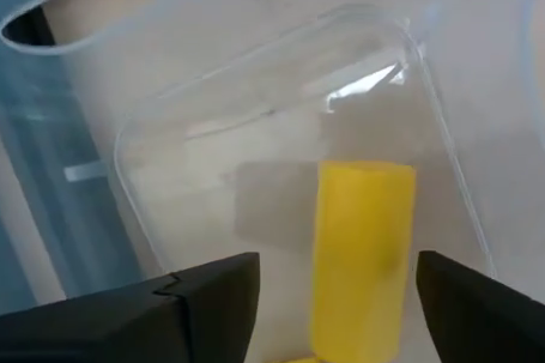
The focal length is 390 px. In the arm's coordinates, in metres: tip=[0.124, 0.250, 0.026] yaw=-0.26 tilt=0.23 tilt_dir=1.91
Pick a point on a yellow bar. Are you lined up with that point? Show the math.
Yellow bar: at (362, 261)
Spot straight below the gripper: (339, 262)
Error right in the picture: about 0.007 m
Error up in the picture: about 0.001 m
Picture right, in the arm's axes = (cos(yaw), sin(yaw)) = (cos(-0.26), sin(-0.26)) = (0.966, -0.257)
Picture up, in the arm's axes = (-sin(yaw), cos(yaw)) = (0.257, 0.966)
Move = error right * picture right + error up * picture up = 0.007 * (0.966, -0.257) + 0.001 * (0.257, 0.966) = (0.007, -0.001) m
New position = tip + move = (0.124, 0.250) + (0.007, -0.001) = (0.131, 0.249) m
Distance to move = sqrt(0.007^2 + (-0.001)^2) = 0.007 m
Lined up (within 0.02 m)? 0.007 < 0.02, so yes
